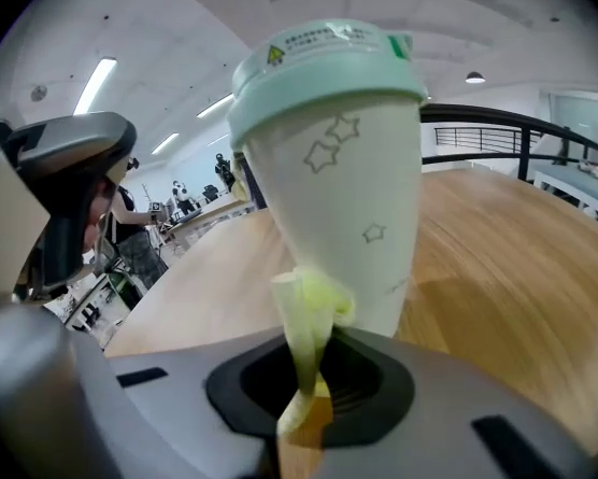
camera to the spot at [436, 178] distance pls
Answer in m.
Roughly 0.380 m.

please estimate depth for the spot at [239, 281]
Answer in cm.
27.7 cm or so.

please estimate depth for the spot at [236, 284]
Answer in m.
About 0.273 m.

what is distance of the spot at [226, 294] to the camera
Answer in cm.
The spot at [226, 294] sits about 25.9 cm away.

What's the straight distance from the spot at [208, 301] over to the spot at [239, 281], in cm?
Roughly 6.7 cm.

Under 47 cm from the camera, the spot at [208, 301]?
Yes.

